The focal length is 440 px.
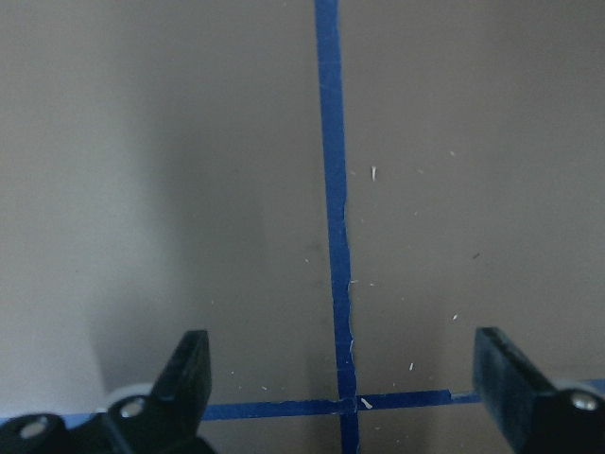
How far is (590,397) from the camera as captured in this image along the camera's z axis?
0.312 feet

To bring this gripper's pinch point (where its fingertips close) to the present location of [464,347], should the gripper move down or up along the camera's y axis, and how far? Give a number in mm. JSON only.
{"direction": "down", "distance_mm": 24}

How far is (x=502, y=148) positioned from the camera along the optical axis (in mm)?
199

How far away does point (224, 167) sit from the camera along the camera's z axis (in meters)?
0.202

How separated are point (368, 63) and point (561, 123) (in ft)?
0.295

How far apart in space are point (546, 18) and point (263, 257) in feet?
0.530

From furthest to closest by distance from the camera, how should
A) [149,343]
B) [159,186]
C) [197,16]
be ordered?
[149,343] > [159,186] > [197,16]

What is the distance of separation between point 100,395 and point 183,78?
174mm

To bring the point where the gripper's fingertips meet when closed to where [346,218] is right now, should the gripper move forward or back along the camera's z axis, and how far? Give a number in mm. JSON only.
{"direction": "forward", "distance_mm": 49}

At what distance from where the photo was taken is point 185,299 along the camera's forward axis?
0.221 m

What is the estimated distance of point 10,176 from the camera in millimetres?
204

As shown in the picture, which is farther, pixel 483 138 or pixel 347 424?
pixel 347 424

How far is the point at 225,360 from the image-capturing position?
0.231 m

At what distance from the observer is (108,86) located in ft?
0.630

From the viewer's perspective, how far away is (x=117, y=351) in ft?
0.756

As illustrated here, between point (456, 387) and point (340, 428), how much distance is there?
0.067 meters

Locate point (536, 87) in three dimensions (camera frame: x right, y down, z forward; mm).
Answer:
(98, -60, 191)

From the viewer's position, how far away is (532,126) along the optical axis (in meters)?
0.196

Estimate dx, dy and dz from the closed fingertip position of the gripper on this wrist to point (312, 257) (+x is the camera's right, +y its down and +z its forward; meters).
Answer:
(-0.010, -0.023, 0.055)

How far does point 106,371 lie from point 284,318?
0.329 ft

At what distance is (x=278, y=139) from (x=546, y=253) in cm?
14.0

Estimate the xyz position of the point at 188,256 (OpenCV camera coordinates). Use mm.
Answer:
(-59, 15, 215)

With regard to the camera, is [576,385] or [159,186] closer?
[159,186]

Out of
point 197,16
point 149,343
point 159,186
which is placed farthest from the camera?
point 149,343

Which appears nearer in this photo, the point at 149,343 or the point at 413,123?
the point at 413,123

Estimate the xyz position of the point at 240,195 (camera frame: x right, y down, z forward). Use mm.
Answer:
(-32, -14, 206)

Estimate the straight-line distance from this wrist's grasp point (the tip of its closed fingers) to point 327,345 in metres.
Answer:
0.073
